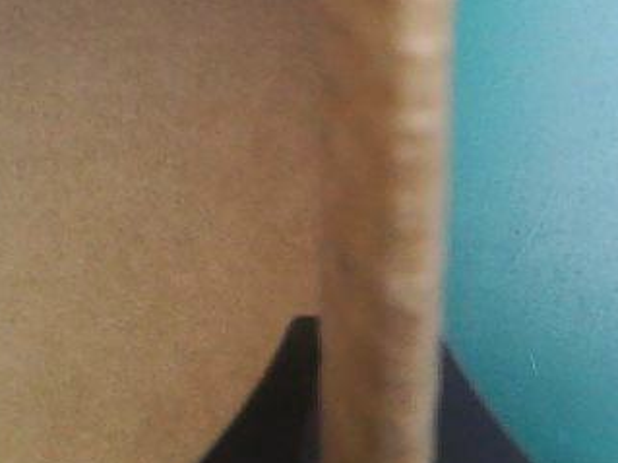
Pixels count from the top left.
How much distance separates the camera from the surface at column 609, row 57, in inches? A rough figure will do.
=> 17
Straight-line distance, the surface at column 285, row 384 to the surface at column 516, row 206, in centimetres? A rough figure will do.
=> 34
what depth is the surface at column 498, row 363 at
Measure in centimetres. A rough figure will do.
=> 41
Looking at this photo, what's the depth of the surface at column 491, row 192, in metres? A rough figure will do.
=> 0.43
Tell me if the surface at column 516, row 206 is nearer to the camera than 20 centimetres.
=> No.
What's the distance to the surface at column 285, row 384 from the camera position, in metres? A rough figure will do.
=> 0.10
